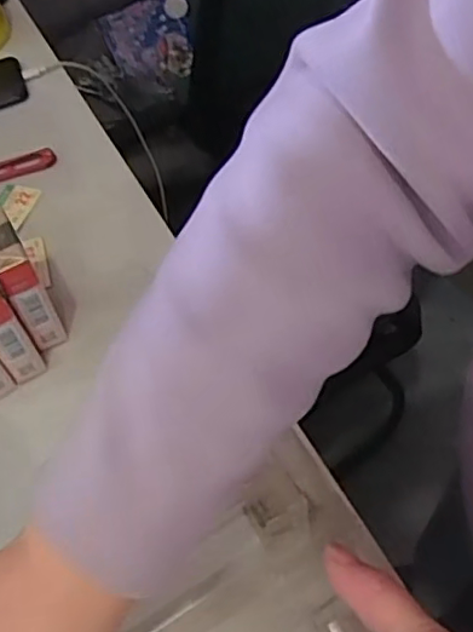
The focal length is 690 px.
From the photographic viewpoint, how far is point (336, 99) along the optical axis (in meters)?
0.24

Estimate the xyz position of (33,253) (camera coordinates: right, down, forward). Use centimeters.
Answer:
(-15.4, -4.7, 52.0)

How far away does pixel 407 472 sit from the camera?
1.20 m

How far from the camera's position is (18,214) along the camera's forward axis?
1.782 ft

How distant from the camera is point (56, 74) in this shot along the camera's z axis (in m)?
0.64

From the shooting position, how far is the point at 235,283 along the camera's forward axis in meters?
0.26

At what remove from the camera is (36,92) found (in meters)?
0.63

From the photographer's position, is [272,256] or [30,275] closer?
[272,256]

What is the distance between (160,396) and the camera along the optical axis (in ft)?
0.87

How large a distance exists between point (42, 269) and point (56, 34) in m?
0.93

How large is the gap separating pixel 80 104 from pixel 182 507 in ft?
1.48

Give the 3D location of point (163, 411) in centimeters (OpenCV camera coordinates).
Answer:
(-2.8, 3.6, 26.6)

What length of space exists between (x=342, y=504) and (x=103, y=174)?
0.33 meters

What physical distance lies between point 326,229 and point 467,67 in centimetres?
7.1

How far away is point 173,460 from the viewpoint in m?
0.27

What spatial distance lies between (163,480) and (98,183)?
1.149ft

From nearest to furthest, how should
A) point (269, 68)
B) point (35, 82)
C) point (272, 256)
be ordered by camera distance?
point (272, 256), point (35, 82), point (269, 68)

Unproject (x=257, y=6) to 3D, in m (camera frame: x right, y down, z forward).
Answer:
(0.032, -0.484, 1.051)

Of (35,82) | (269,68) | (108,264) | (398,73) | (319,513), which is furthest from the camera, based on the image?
(269,68)

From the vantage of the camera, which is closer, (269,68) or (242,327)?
(242,327)

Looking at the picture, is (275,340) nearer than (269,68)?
Yes

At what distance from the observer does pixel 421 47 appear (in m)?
0.22

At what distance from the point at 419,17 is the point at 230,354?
13.5cm
